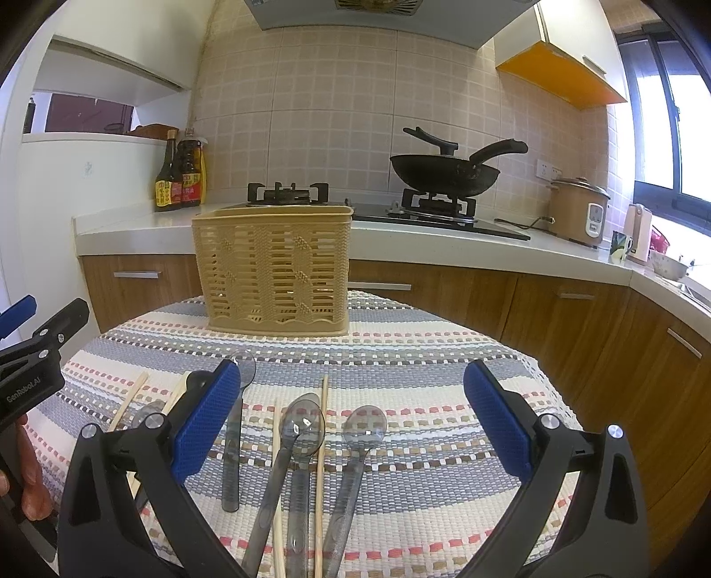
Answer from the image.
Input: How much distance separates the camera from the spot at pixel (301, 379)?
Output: 10.0 inches
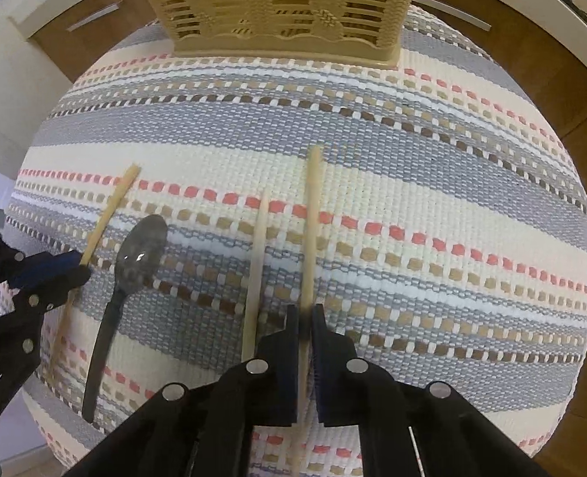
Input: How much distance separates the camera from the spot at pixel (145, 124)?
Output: 6.4 inches
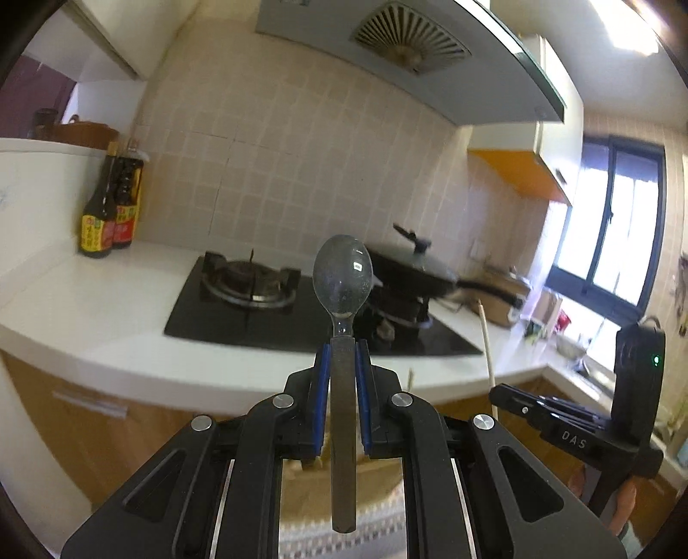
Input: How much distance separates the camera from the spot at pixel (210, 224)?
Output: 28.8 inches
